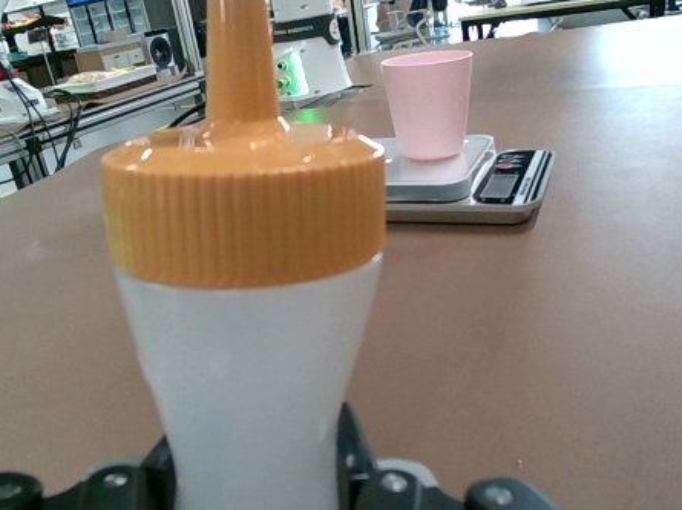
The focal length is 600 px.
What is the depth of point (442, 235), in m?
0.451
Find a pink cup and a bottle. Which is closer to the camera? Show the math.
Pink cup: pixel (426, 85), depth ≈ 47.3 cm
Bottle: pixel (245, 215), depth ≈ 8.1 cm
Compare the depths: 8.1 < 47.3
Closer: bottle
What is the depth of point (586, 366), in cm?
28.2
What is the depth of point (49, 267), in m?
0.520
